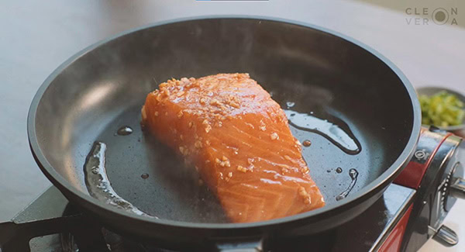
The salmon fillet sits 54.6 cm from the camera.
Between the spot at (349, 76) and the pan rim, the nearer to the camera turns out to be the pan rim.
From the viewpoint of this photo, the spot at (225, 186) is 53.1 cm away.
A string stretched from the spot at (349, 76) to the pan rim near (222, 226) would measure 23.9 cm.
From the viewpoint of this photo, the spot at (451, 92) is 76.2 cm away.
The photo places the spot at (322, 97) at a depth of 63.7 cm.
The direct distance between the spot at (322, 97) and the salmon fillet near (235, 143) works out to 12.4 cm.
